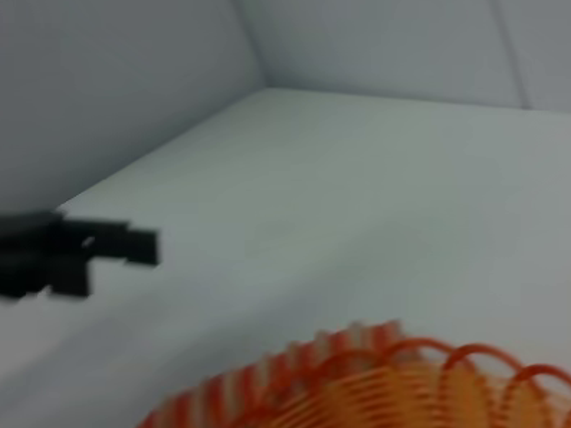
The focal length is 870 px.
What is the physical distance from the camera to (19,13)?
87.9 centimetres

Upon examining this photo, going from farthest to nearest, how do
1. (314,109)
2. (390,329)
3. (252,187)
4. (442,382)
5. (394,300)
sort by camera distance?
(314,109)
(252,187)
(394,300)
(390,329)
(442,382)

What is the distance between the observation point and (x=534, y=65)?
0.638 metres

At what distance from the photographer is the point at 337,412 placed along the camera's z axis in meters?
0.389

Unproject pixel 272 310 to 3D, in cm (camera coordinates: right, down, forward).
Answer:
(-0.8, 6.1, 55.0)

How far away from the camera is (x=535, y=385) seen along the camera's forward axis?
33.8cm

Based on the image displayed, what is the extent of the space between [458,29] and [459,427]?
40.0 cm

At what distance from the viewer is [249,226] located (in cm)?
67.8

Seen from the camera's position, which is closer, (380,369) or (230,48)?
(380,369)

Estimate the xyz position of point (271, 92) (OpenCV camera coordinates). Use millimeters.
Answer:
(-16, -139, 985)

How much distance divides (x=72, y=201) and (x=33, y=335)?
0.907ft

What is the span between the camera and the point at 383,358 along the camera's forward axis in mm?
387

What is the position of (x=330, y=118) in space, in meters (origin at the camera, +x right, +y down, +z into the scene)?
(0.043, -0.092, 0.833)

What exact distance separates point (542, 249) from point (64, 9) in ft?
1.959

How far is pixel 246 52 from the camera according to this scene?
101.1cm

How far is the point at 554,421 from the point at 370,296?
0.200m

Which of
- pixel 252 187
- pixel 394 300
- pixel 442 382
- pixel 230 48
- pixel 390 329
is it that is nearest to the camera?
pixel 442 382

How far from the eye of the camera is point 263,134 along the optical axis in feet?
2.842

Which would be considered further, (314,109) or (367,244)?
(314,109)

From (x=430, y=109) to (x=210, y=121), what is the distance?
0.311 meters

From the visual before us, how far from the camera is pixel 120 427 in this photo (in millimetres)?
500

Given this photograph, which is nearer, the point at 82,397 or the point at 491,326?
the point at 491,326

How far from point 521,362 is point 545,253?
93mm
